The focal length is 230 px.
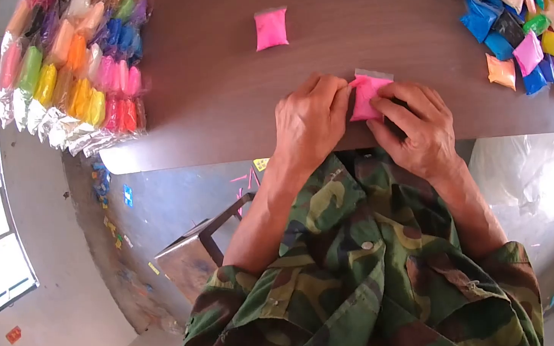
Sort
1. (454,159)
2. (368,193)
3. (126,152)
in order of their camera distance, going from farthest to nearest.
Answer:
(126,152) > (368,193) > (454,159)

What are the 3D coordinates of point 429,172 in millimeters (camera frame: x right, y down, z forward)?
(191, 2, 249)

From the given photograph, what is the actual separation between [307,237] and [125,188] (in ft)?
5.483

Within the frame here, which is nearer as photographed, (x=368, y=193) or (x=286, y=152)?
(x=286, y=152)

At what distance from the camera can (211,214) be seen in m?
1.293

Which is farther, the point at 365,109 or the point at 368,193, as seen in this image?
the point at 368,193

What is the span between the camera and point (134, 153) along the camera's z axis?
482mm

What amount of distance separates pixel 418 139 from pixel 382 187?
14.9 cm

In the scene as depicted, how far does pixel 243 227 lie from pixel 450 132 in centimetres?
30.5

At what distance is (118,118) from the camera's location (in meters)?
0.344

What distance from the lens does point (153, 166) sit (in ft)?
1.540

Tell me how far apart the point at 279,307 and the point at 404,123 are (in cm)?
23.8

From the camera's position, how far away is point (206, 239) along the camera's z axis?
0.783 metres

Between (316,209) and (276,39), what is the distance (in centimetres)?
29.2

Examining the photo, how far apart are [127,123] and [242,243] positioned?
30.0 cm

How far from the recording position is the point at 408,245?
0.264 meters

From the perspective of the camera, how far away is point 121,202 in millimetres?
1602

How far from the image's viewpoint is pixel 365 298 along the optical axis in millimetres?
185

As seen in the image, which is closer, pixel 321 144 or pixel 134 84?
pixel 321 144

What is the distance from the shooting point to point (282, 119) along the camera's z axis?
273 millimetres

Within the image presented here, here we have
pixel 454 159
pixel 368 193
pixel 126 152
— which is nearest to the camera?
pixel 454 159

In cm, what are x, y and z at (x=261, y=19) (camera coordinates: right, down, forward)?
(-2.8, -22.8, 29.5)

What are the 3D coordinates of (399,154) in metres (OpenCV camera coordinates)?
(0.152, -0.022, 0.261)
